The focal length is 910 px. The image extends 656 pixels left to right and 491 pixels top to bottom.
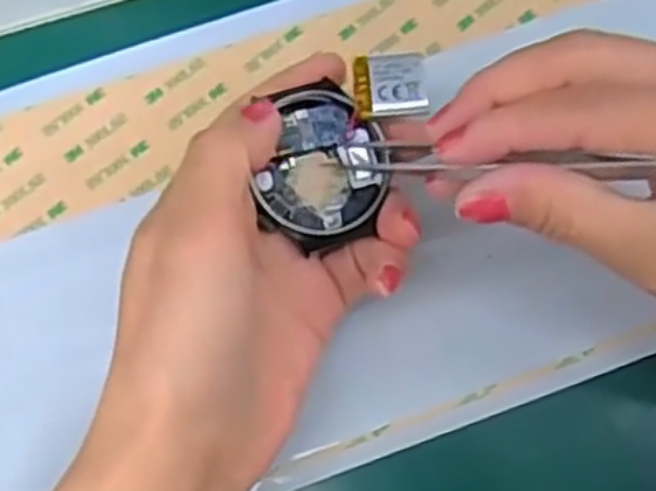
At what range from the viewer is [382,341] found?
1.025 feet

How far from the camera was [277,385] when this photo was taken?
10.26 inches

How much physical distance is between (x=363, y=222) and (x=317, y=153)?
2.7 centimetres

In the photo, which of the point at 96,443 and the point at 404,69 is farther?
the point at 404,69

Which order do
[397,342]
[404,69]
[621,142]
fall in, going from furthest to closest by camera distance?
[397,342] → [404,69] → [621,142]

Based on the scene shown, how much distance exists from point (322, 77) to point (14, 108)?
12.1 cm

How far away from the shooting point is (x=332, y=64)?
28.9 centimetres

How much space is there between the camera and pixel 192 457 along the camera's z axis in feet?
0.767

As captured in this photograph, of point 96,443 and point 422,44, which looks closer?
point 96,443

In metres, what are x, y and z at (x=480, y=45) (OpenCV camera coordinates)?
(0.056, -0.074, 0.335)

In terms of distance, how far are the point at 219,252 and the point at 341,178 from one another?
69 mm

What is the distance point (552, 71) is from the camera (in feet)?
0.783

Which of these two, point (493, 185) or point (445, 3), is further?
point (445, 3)

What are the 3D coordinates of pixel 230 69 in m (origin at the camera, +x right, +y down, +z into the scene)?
(-0.036, -0.065, 0.337)

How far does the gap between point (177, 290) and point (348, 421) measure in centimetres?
10.4

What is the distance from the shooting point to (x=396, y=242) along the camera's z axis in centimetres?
27.2

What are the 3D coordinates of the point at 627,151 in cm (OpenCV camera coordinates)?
(7.4, -2.3, 22.3)

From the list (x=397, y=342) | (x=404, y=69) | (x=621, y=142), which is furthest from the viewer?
(x=397, y=342)

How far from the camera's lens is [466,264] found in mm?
313

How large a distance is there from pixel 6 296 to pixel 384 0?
174 mm

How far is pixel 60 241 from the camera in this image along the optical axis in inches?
12.67

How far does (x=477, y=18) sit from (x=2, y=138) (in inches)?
7.05

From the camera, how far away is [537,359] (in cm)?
30.8
